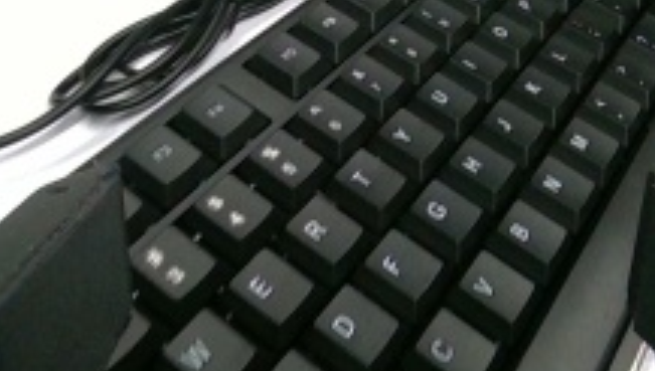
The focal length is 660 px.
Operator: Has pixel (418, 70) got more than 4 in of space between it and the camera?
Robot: yes
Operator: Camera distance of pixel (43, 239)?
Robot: approx. 3.0 in
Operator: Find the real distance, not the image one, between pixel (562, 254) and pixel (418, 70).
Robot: approx. 2.5 in
